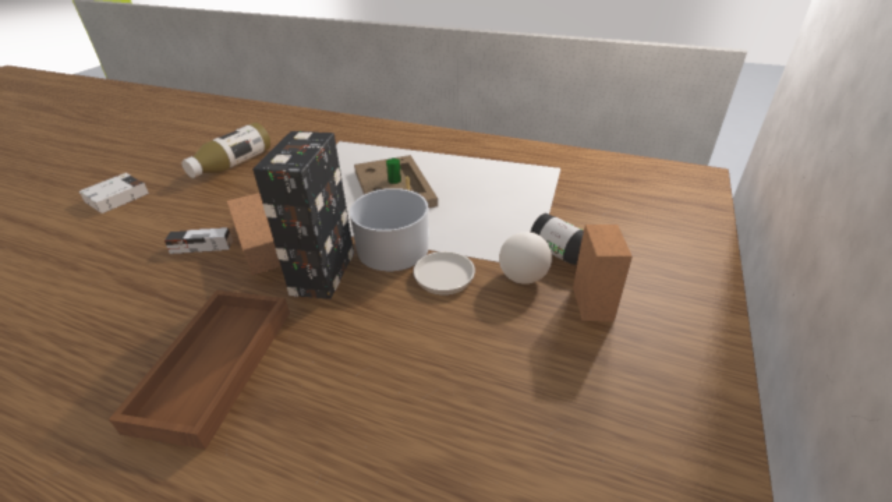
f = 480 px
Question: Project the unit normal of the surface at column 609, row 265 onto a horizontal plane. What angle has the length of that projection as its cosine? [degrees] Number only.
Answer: 0

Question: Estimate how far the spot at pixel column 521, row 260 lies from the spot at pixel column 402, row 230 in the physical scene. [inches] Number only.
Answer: 6

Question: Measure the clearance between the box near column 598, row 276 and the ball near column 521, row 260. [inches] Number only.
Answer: 1

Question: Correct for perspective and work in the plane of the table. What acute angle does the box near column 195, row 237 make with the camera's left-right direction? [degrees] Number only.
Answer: 6

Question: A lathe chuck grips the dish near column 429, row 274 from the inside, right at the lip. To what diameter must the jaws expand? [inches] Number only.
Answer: 3

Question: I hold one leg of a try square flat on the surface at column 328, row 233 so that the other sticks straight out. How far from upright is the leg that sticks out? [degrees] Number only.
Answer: 90

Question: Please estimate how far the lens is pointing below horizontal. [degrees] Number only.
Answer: 37

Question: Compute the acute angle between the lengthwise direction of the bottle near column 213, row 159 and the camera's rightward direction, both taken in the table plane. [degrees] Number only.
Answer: 57

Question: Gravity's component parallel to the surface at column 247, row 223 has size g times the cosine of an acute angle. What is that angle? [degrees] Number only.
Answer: 90

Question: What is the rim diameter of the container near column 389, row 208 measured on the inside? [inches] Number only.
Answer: 4

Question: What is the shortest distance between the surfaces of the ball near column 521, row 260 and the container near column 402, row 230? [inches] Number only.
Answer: 4

